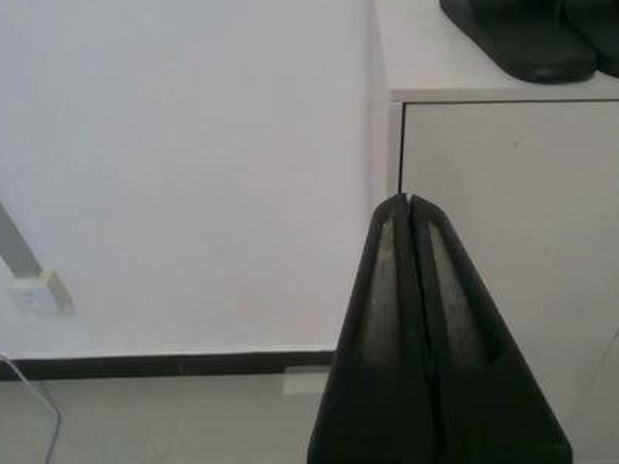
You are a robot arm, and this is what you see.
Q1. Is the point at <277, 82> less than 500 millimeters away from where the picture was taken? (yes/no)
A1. no

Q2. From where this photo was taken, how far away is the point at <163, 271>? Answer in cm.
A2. 90.5 centimeters

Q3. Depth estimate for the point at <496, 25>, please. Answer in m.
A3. 0.385 meters

